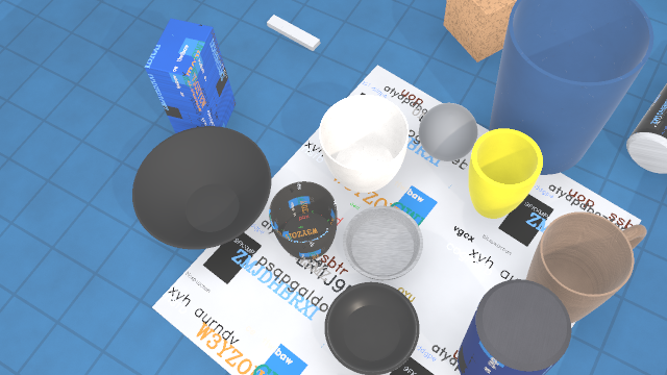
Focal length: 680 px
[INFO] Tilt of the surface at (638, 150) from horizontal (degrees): 90
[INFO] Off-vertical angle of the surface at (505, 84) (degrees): 3
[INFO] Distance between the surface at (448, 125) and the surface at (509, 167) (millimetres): 69
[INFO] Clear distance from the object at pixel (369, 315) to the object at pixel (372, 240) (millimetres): 8
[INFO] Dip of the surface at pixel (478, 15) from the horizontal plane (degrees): 89
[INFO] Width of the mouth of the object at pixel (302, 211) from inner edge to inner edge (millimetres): 58
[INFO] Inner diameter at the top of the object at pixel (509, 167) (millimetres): 52
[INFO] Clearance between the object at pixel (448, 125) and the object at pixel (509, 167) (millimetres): 18
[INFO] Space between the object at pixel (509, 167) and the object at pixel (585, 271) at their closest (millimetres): 39
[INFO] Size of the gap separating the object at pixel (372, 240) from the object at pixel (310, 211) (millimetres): 7
